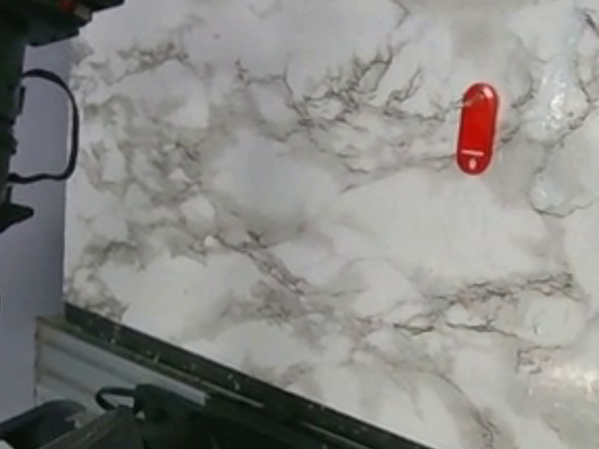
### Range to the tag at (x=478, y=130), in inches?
17.6 inches

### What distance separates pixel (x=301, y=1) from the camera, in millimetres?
559 millimetres

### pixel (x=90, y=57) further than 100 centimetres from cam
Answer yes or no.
No

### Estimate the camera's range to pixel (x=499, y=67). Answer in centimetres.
44.0 centimetres

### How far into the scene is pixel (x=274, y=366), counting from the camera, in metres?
0.580 metres

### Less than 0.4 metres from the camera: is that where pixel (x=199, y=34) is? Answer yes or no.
No

